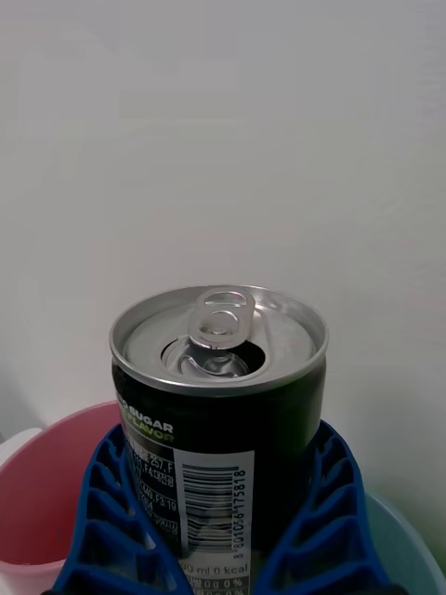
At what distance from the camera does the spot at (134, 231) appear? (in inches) roughly 11.5 in
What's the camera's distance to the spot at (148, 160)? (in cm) roughly 25.1 cm
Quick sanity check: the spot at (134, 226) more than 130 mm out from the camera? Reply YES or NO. YES
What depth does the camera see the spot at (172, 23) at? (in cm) roughly 19.9 cm
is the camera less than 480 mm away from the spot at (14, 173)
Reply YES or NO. YES
